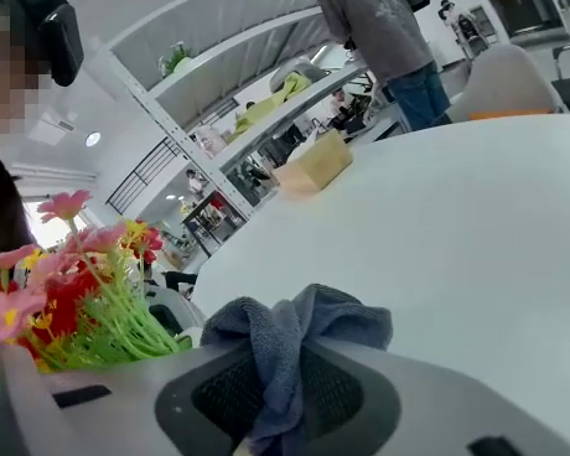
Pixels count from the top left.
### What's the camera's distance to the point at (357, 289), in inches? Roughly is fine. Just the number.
6

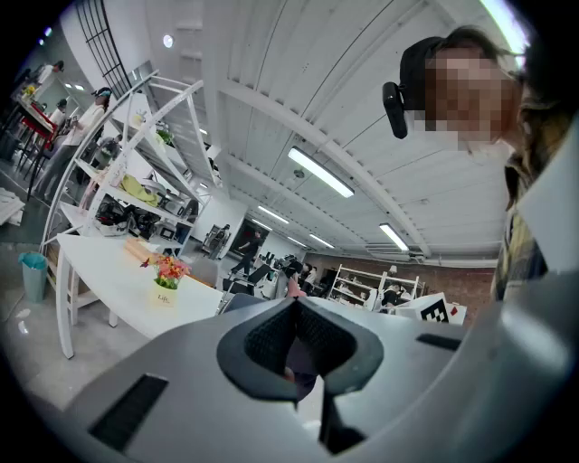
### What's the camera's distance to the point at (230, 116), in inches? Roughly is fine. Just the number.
75

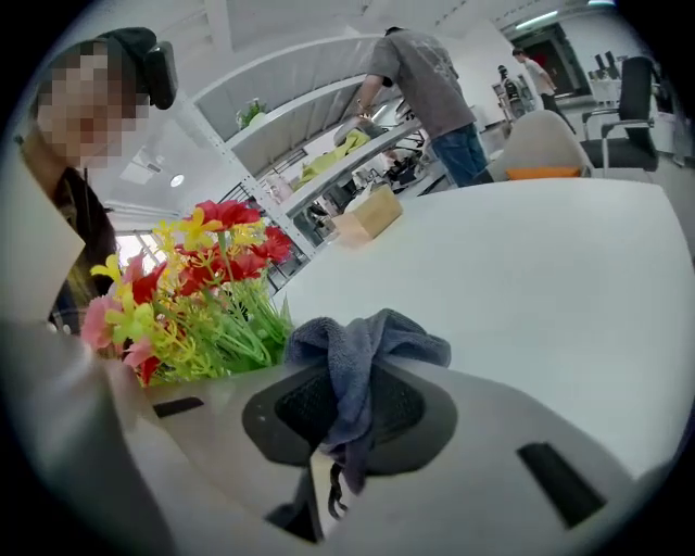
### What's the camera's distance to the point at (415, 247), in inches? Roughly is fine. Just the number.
10

